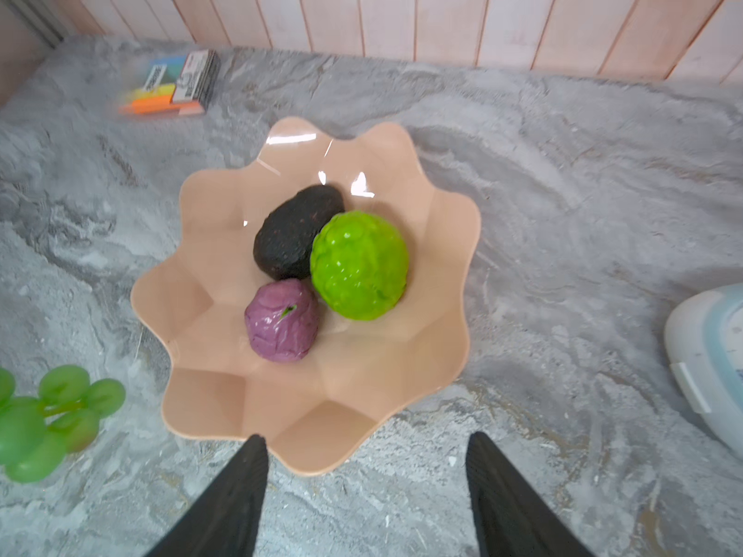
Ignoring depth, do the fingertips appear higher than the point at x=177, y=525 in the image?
Yes.
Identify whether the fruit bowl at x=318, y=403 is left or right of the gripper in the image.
Going by the photo, left.
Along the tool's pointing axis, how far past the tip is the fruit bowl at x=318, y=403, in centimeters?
About 9.7cm.
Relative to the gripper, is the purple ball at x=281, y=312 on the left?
Yes.
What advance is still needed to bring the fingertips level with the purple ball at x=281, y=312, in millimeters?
About 120mm along the axis.
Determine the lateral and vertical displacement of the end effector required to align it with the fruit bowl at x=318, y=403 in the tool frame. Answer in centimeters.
Go 3.0cm left and 8.8cm down.
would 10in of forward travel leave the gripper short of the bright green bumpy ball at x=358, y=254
No.
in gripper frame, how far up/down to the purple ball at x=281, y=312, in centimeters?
It's 3.2cm down in the gripper's frame.
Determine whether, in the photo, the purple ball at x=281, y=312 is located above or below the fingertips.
In the photo, the purple ball at x=281, y=312 is above the fingertips.
